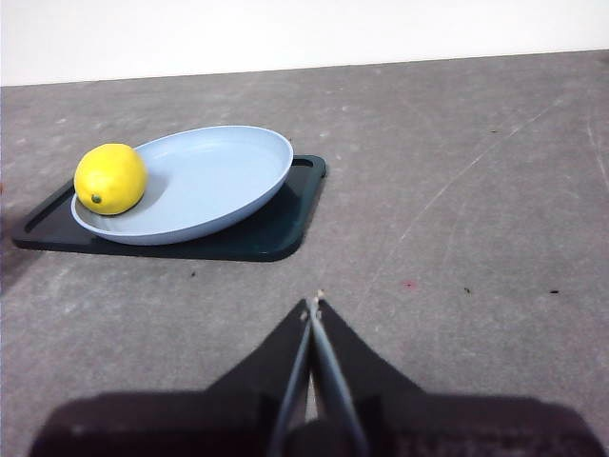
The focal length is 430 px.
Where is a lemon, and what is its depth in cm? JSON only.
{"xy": [110, 178], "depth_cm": 36.0}
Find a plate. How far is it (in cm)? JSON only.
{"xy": [219, 176], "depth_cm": 42.3}
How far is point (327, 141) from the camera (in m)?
0.492
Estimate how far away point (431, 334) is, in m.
0.256
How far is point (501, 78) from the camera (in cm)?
59.2
